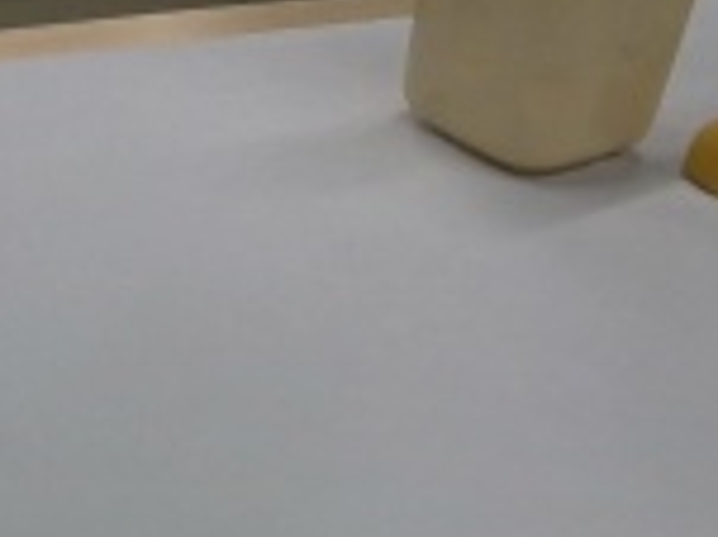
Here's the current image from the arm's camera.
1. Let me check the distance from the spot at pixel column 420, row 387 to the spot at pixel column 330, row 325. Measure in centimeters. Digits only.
3.4
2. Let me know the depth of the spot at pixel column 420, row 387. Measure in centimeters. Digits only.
27.7
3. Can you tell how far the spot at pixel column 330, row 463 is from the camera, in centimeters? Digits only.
24.4
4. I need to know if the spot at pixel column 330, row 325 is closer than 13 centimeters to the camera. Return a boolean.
false
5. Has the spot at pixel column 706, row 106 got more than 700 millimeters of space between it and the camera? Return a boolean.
false
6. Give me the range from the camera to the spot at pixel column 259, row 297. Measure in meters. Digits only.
0.302
